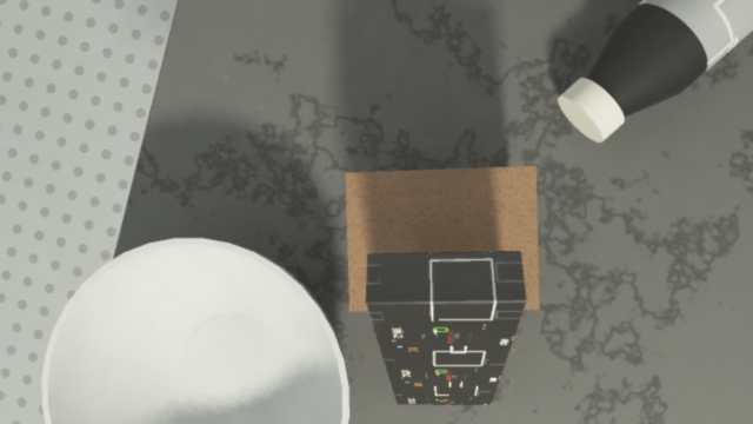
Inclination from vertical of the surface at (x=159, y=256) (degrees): 16
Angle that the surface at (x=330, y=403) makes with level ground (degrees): 58
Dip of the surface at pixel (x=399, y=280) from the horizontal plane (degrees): 32
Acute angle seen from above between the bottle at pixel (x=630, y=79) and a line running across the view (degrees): 42
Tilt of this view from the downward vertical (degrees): 6
